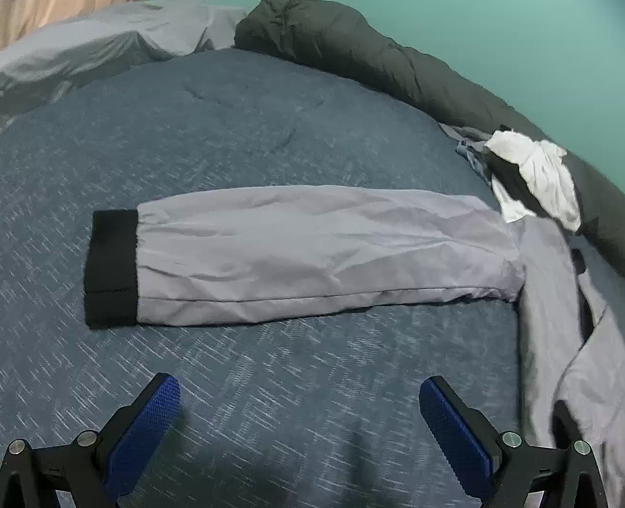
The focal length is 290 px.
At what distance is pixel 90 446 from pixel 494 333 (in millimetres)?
332

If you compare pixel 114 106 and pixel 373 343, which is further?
pixel 114 106

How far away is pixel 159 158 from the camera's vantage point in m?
0.277

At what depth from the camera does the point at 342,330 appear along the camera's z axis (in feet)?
0.682

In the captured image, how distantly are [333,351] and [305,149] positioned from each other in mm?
280

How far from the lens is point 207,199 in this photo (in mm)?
226

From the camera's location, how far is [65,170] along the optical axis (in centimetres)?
22.3

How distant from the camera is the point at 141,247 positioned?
171mm

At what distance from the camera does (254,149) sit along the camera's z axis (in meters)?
0.342

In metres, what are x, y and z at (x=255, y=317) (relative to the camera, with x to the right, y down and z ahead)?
(-0.037, 0.040, 0.183)

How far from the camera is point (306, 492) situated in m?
0.125

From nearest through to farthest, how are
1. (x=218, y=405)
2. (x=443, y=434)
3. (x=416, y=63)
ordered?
(x=443, y=434) → (x=218, y=405) → (x=416, y=63)

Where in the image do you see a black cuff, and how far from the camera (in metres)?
(112, 269), 0.154 metres

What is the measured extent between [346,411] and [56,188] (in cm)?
32.4

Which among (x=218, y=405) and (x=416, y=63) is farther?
(x=416, y=63)

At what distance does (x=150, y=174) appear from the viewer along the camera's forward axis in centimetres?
25.7

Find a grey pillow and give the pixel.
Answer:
[59, 68]

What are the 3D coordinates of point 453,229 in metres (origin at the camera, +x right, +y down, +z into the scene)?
(0.168, -0.033, 0.322)

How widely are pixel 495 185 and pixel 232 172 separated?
563 millimetres
